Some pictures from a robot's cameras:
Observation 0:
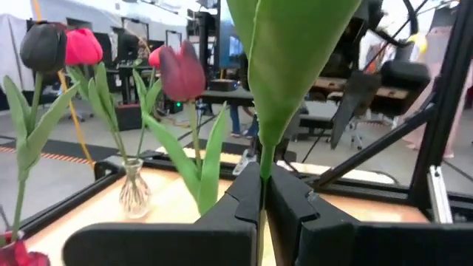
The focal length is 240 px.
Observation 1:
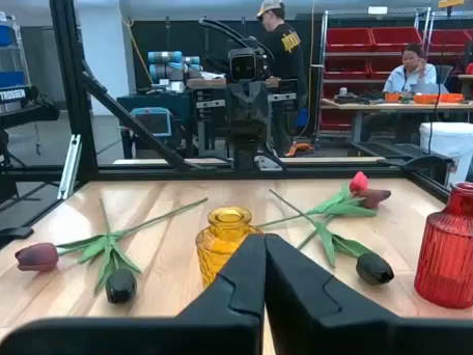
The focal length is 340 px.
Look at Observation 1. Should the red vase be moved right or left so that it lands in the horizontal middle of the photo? Left
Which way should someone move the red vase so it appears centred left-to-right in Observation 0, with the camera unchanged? Right
